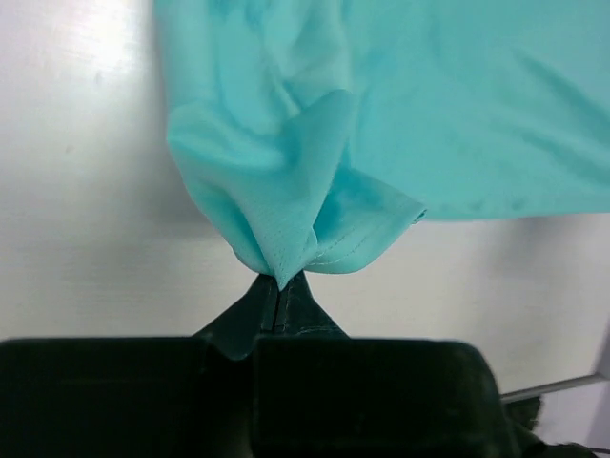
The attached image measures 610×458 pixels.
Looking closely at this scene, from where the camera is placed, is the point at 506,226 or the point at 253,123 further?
the point at 506,226

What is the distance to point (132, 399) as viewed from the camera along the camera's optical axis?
0.103 feet

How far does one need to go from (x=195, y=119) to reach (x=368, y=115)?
151mm

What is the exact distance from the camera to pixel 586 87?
0.359 meters

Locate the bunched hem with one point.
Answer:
(305, 219)

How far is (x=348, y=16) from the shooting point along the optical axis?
0.992 feet

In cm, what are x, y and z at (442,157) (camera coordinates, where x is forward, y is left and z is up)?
(35.1, -13.7, 7.0)

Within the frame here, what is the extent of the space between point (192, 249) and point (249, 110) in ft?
0.400

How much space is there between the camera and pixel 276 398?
0.108ft

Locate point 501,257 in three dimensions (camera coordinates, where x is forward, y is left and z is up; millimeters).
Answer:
(474, -260, -31)

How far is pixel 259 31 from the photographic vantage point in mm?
281

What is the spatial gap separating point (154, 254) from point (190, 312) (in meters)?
0.062

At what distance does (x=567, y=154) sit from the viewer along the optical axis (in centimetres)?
35.7

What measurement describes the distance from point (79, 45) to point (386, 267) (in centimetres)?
32.8

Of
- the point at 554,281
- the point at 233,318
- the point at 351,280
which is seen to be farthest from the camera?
the point at 554,281

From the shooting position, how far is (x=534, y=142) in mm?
359

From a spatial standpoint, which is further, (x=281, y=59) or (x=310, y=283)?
(x=310, y=283)

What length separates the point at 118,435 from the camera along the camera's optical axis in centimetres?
3.0
